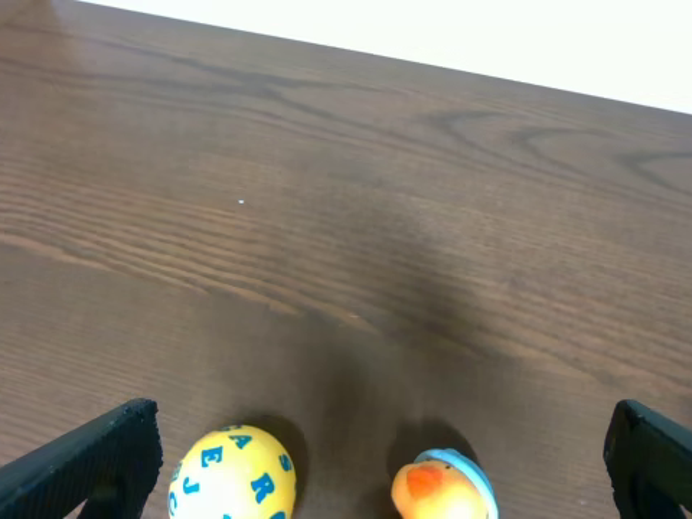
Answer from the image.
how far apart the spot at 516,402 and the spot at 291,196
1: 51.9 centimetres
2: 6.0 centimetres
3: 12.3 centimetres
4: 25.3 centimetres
4

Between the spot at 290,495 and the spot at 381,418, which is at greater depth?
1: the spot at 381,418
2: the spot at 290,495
1

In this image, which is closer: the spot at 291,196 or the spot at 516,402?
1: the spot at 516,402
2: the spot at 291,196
1

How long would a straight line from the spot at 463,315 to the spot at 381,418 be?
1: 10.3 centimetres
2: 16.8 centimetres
1

